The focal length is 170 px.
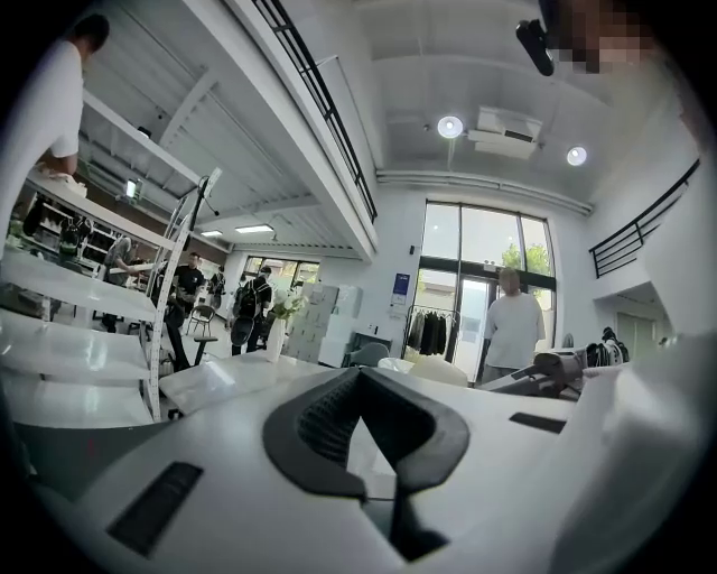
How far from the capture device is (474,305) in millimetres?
3219

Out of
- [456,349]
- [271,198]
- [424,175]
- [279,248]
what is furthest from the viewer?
[279,248]

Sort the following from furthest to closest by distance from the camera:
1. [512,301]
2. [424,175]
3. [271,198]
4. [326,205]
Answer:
[424,175] > [271,198] > [326,205] > [512,301]

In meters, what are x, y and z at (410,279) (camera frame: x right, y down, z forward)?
(1.125, -0.148, 3.487)

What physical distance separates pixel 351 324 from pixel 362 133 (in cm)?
397.4

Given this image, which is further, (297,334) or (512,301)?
(297,334)

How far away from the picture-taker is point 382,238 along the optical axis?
3.876 m

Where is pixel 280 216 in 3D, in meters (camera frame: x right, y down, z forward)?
(-1.526, -1.395, 3.085)

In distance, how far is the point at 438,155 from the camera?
3.561 meters

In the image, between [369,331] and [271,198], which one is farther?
[369,331]

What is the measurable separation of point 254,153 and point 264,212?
1.154m

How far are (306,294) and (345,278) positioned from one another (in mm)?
953

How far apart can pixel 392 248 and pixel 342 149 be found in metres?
2.242

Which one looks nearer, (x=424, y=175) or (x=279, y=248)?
(x=424, y=175)

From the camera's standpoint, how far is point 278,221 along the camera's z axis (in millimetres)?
3277

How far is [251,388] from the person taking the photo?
1.455ft

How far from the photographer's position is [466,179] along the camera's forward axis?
3.259 metres

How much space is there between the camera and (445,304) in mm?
3369

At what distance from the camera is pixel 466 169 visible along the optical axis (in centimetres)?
330.9

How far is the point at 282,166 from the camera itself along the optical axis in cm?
181.1

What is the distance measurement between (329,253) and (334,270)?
472 mm

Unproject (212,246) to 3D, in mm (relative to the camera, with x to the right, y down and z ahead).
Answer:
(-4789, -1347, 4542)

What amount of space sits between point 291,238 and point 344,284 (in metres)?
1.806
